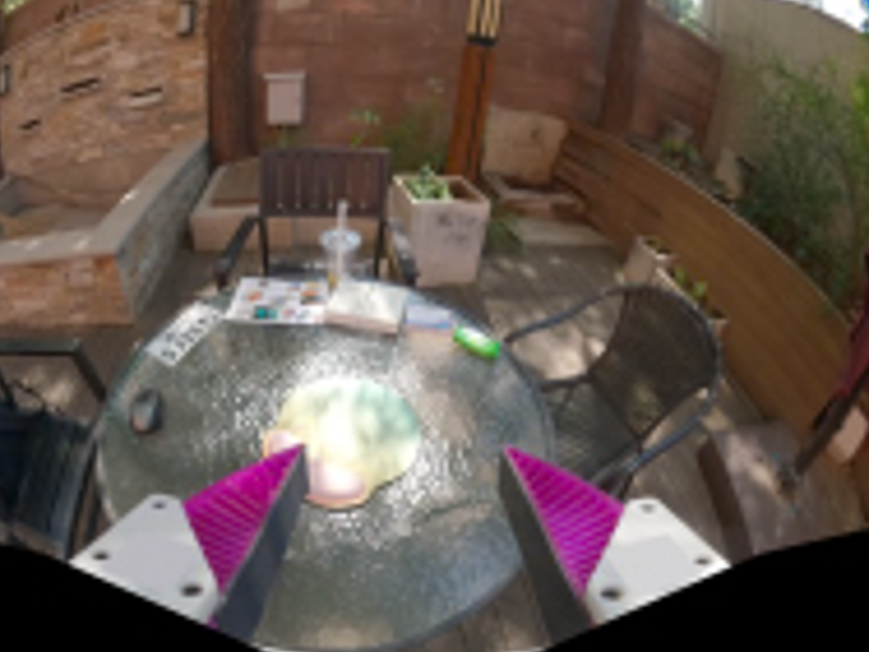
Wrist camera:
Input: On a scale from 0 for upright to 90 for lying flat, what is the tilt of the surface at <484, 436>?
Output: 90°
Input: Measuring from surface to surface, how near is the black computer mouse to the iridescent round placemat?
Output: 178 mm
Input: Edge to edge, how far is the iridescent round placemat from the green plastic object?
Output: 186 mm
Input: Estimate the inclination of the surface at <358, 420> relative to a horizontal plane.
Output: 1°
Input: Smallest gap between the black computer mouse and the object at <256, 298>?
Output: 256 mm
